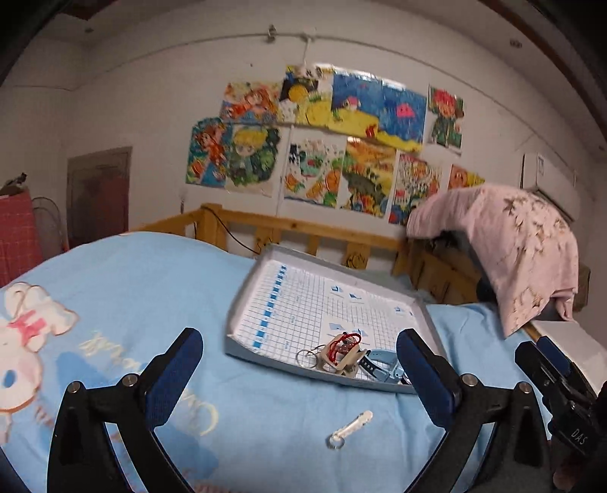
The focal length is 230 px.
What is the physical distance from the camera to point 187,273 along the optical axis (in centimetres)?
33.1

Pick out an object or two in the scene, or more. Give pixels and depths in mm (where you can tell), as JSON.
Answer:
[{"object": "beige clip", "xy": [343, 360], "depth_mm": 271}, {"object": "red bead string", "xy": [343, 341]}]

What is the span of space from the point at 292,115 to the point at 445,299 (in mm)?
1074

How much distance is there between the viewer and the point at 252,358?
0.263m

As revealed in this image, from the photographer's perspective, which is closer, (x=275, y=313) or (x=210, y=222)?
(x=275, y=313)

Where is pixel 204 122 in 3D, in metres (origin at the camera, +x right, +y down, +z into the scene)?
(-0.505, -0.755, 1.000)

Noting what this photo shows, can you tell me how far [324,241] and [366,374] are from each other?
0.889 meters

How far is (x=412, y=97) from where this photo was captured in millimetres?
877

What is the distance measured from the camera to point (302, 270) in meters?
0.471

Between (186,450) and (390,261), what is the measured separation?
46.20 inches

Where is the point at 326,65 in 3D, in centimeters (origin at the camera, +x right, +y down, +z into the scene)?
(13.6, -101.2, 86.1)

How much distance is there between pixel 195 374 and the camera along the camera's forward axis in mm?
232

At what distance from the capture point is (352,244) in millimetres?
1116

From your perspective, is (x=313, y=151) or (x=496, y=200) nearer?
(x=496, y=200)

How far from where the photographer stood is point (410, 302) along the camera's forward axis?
48.2 centimetres

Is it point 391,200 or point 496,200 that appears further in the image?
point 391,200

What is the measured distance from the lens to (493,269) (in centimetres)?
44.4

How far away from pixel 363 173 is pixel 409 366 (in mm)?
1105
